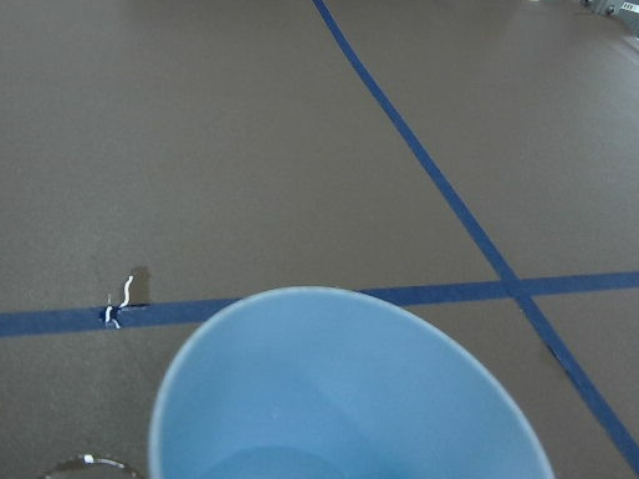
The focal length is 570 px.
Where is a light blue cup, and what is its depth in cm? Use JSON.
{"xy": [303, 382], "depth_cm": 18.1}
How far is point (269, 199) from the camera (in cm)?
28.6
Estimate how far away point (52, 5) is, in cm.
39.4
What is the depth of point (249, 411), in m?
0.179
